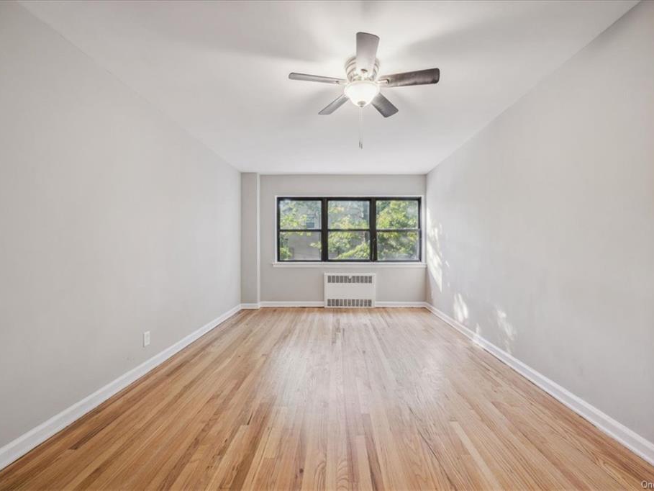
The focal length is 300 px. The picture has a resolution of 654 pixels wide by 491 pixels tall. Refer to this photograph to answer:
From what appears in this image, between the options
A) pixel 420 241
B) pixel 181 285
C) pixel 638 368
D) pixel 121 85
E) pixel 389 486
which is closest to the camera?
pixel 389 486

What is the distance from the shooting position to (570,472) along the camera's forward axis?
4.89 feet

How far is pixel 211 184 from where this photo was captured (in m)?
4.25

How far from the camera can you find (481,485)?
1412 millimetres

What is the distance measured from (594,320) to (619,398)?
0.45 m

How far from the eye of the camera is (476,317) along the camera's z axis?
11.6 feet

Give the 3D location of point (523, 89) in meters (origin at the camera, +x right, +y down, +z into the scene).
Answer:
(1.68, -1.33, 2.55)

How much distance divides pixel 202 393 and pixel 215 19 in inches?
101

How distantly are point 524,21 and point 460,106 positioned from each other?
1073 millimetres

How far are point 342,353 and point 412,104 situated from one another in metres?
2.58

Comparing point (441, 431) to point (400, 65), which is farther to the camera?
point (400, 65)

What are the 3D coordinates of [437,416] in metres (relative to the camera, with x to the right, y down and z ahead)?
(0.74, 1.14, 1.99)

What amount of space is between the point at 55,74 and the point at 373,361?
3280mm

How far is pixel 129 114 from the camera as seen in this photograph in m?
2.54

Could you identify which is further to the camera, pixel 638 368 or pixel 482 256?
pixel 482 256

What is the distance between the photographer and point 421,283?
5.62 meters

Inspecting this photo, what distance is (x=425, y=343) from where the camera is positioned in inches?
139

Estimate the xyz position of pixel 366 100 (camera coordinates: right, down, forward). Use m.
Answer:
(0.29, -1.04, 2.16)

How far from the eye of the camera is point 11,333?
1621mm

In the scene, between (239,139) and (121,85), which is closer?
(121,85)

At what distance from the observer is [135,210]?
2601mm

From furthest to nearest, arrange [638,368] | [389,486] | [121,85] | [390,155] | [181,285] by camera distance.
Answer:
[390,155] > [181,285] > [121,85] > [638,368] > [389,486]

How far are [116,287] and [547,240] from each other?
135 inches
